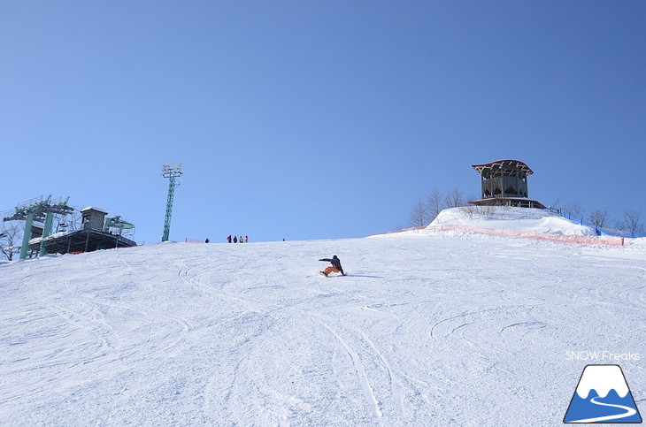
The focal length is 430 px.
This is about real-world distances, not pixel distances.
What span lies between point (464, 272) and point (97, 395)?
14162mm

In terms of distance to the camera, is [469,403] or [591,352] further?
[591,352]

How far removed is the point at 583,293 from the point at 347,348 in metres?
9.24

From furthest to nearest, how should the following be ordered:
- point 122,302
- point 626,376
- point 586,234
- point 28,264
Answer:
point 586,234 → point 28,264 → point 122,302 → point 626,376

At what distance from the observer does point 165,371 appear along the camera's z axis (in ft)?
21.9

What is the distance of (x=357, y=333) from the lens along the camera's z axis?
28.7 feet

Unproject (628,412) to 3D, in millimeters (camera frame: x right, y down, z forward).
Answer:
(3714, 2419, 5254)

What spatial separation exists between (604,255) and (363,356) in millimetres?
20753

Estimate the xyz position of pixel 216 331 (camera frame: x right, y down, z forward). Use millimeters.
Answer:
(-2237, 2469, 9070)

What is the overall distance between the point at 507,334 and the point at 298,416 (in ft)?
17.8

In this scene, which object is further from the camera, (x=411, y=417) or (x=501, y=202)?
(x=501, y=202)

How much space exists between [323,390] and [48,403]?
3.55 metres

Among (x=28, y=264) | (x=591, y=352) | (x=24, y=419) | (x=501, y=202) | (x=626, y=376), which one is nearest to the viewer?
(x=24, y=419)

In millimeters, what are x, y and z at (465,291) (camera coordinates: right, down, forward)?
(4425, 2411, 13391)

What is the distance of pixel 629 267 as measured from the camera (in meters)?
18.3

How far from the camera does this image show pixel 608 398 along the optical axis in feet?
18.5

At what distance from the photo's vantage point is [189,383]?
6188mm

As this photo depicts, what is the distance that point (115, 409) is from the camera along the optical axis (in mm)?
5348

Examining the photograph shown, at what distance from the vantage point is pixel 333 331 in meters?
8.87

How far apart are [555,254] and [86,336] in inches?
884

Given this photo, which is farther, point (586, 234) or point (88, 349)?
point (586, 234)

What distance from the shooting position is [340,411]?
17.5ft

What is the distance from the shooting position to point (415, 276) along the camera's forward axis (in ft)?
53.3
